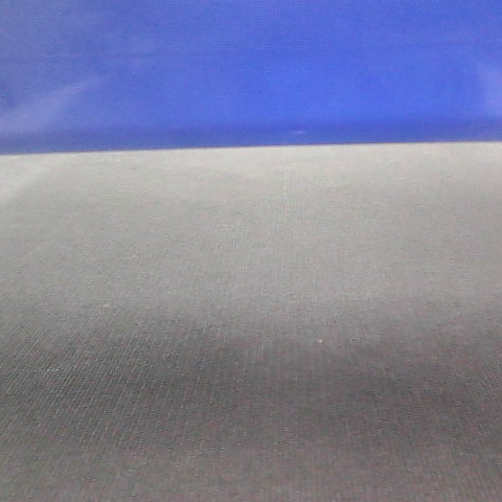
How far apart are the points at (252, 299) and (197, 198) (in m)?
0.23
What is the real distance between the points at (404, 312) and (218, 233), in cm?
20.5
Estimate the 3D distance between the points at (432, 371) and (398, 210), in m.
0.26
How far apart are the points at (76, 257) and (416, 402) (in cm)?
31.0
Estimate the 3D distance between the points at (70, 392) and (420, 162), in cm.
53.0
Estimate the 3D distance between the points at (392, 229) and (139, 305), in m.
0.24
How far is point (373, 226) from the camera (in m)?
0.50
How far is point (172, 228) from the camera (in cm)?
49.7
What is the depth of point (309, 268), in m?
0.41
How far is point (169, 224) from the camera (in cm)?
50.7
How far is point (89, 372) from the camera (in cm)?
29.7
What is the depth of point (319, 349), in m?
0.31
